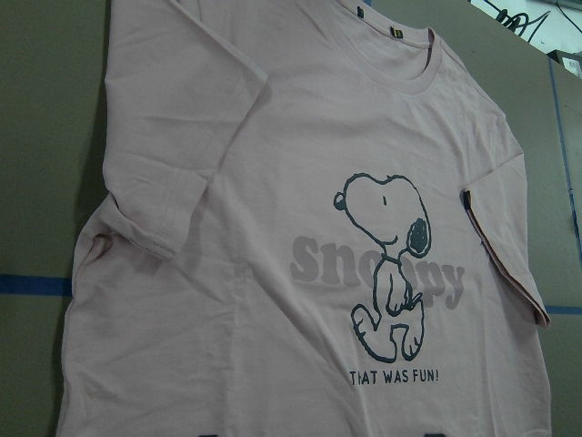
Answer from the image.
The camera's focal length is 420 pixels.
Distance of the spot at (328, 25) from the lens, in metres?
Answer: 0.399 m from the camera.
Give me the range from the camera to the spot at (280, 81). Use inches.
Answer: About 13.9 in from the camera.
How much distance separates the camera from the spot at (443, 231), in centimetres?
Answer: It's roughly 43.1 cm from the lens.
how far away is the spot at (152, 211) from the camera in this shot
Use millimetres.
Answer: 270 mm from the camera.
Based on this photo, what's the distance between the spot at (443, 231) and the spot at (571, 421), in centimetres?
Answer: Best guess: 29.0 cm.
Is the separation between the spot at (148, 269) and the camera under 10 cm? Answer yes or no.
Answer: No.
